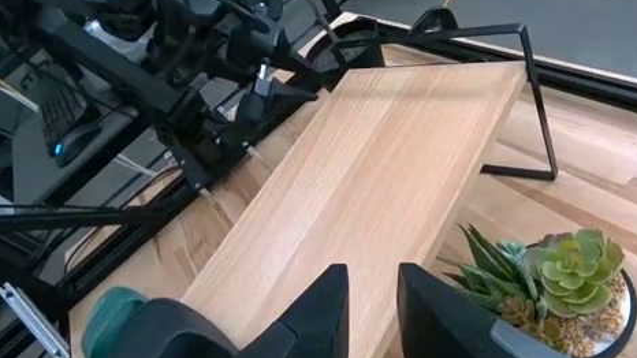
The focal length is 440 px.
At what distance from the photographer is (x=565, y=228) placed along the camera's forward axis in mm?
409

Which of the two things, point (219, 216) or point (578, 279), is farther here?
point (219, 216)

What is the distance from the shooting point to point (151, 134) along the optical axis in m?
1.12

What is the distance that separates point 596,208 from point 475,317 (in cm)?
40.9

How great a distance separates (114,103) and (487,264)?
107.8cm

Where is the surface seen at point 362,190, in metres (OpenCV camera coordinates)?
(0.037, 0.010, 0.362)

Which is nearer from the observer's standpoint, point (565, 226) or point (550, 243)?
point (550, 243)

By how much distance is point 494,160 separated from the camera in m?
0.51

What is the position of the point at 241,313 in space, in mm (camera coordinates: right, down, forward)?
(-60, 105, 340)

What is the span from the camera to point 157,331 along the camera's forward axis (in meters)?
0.29

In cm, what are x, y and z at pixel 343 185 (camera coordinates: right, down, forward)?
(2.2, 0.6, 37.9)

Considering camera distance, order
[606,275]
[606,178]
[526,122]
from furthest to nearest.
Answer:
[526,122], [606,178], [606,275]

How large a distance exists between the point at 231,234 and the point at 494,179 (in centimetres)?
29.3

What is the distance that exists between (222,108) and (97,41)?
0.21 meters

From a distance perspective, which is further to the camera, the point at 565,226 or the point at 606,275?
the point at 565,226

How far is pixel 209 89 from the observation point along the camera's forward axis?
743mm

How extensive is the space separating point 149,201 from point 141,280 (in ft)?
0.53

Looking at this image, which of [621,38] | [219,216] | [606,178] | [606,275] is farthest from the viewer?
[621,38]

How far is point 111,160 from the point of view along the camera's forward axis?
1093mm

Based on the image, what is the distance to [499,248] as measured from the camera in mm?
327

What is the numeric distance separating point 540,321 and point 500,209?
0.628ft

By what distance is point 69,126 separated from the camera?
1.13 meters

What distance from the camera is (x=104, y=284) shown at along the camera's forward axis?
758mm
